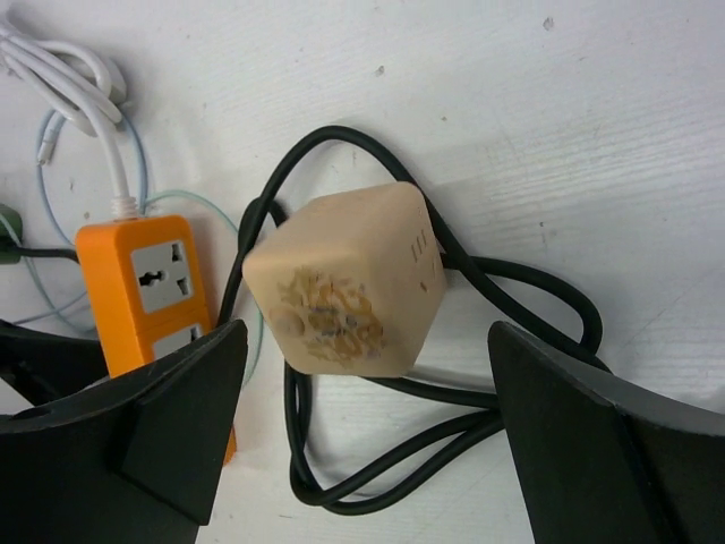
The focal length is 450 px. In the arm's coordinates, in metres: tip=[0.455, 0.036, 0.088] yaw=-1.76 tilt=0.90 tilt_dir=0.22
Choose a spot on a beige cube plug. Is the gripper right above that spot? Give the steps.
Beige cube plug: pixel (346, 282)
Where the gripper would land: (367, 332)
Gap right in the picture: about -0.001 m
Gap up in the picture: about 0.017 m
Picture right, in the arm's axes = (cos(yaw), sin(yaw)) = (cos(-1.76), sin(-1.76)) = (-0.188, -0.982)
Picture up, in the arm's axes = (-sin(yaw), cos(yaw)) = (0.982, -0.188)
Move = gap right * picture right + gap up * picture up = -0.001 * (-0.188, -0.982) + 0.017 * (0.982, -0.188) = (0.017, -0.002) m
New position = tip + move = (0.455, 0.036) + (0.017, -0.002) = (0.472, 0.034) m
Distance to move = sqrt(0.017^2 + (-0.002)^2) = 0.017 m
Lined up (within 0.02 m)? 0.017 < 0.02, so yes
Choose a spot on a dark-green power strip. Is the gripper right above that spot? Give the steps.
Dark-green power strip: pixel (8, 257)
Where the gripper would land: (367, 332)
Gap right in the picture: about -0.361 m
Gap up in the picture: about 0.020 m
Picture right, in the arm's axes = (cos(yaw), sin(yaw)) = (cos(-1.76), sin(-1.76)) = (-0.188, -0.982)
Picture up, in the arm's axes = (-sin(yaw), cos(yaw)) = (0.982, -0.188)
Move = gap right * picture right + gap up * picture up = -0.361 * (-0.188, -0.982) + 0.020 * (0.982, -0.188) = (0.088, 0.351) m
New position = tip + move = (0.455, 0.036) + (0.088, 0.351) = (0.543, 0.387) m
Distance to move = sqrt(0.088^2 + 0.351^2) = 0.362 m
Lined up (within 0.02 m)? 0.362 >= 0.02, so no
